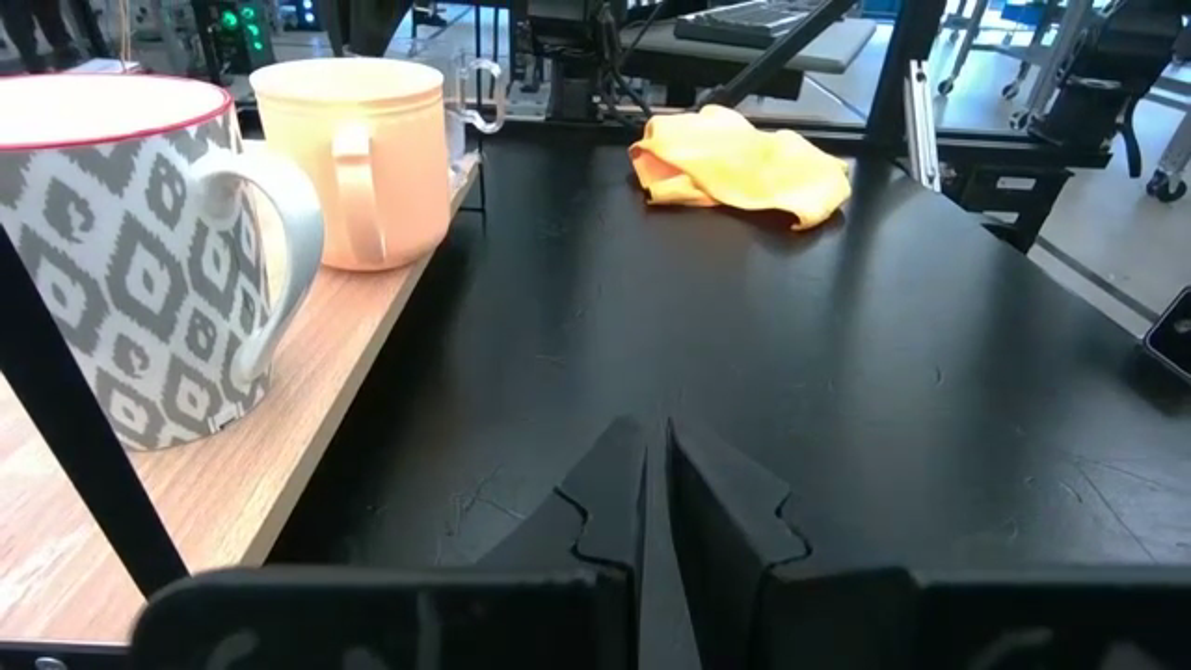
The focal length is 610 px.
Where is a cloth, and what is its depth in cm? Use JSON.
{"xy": [709, 160], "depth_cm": 54.7}
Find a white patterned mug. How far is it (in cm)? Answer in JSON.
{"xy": [125, 168], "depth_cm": 13.5}
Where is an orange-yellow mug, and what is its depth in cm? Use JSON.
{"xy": [348, 108], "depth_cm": 25.1}
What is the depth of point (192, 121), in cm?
14.8
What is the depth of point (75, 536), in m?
0.15
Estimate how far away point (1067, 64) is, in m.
0.71
